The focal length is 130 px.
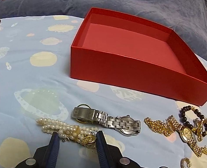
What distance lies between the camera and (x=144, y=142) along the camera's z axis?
0.444ft

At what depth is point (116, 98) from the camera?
172mm

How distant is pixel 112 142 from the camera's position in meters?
0.13

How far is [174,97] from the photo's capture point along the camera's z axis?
0.19 meters

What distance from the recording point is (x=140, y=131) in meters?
0.14

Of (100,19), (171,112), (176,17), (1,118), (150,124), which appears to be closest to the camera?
(1,118)

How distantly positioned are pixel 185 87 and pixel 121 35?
206 millimetres

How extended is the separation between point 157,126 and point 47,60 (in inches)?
7.23

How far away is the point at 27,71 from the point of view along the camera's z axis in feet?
0.57

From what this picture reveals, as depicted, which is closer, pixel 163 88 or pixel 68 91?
pixel 68 91

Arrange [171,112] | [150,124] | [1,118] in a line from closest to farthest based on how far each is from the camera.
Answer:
[1,118] < [150,124] < [171,112]

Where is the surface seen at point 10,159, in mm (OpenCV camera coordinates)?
(-84, 68, 88)

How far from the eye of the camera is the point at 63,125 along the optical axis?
0.12 meters

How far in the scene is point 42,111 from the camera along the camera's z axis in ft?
0.44

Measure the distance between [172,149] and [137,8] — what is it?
2.742ft

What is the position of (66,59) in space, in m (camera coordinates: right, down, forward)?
(-0.057, -0.041, 0.210)

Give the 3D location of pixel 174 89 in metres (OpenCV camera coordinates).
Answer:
(0.107, 0.004, 0.181)

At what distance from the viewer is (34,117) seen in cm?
12.6

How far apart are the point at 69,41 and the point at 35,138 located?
0.653 ft

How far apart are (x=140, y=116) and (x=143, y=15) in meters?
0.77

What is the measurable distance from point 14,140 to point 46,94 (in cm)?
6.9

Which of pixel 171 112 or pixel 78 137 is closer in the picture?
pixel 78 137

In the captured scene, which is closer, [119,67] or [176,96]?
[119,67]
